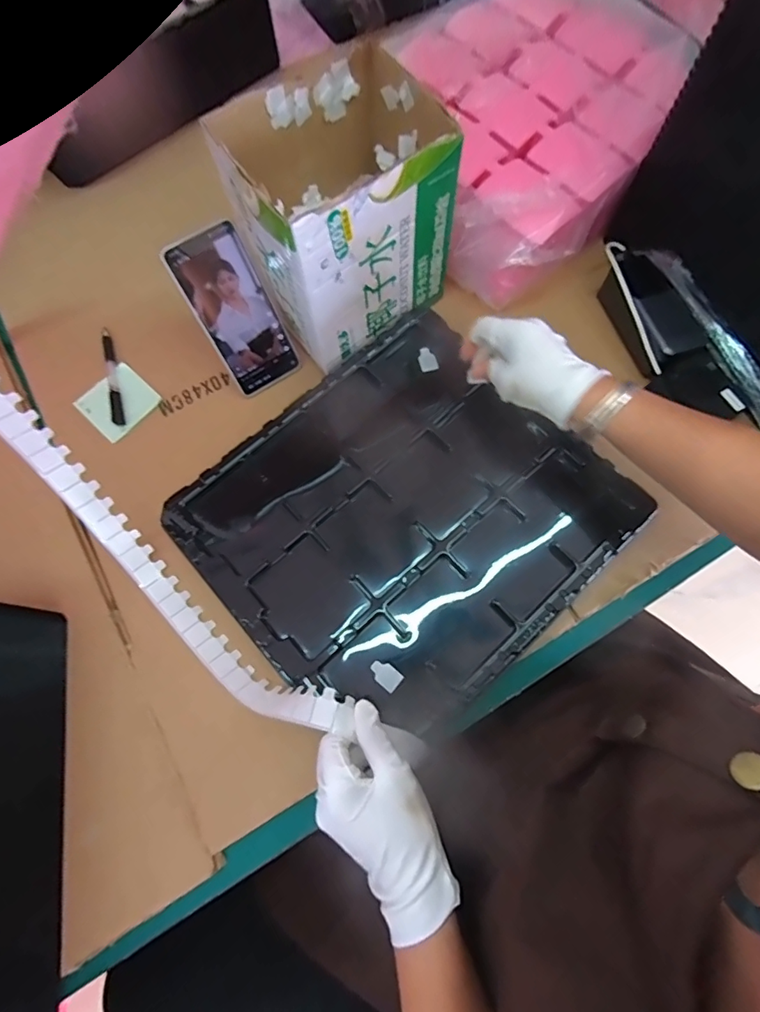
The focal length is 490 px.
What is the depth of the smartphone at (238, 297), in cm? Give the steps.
Edges: (193, 235), (274, 383)
Real size across the view ≈ 17.9 cm
Size in the image = √((274 − 193)² + (383 − 235)²) = 169 px
Distance = focal length × real size ÷ size in the image = 490 × 17.9 ÷ 169 = 51.9 cm
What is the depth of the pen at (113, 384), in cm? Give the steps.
Edges: (107, 330), (119, 427)
Real size across the view ≈ 11.5 cm
Size in the image = √((119 − 107)² + (427 − 330)²) = 98 px
Distance = focal length × real size ÷ size in the image = 490 × 11.5 ÷ 98 = 57.5 cm
